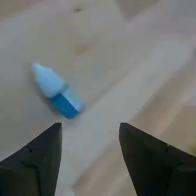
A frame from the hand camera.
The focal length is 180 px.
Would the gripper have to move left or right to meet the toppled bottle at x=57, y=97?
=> left
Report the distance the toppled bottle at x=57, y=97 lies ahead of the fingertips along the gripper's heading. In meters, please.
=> 0.031
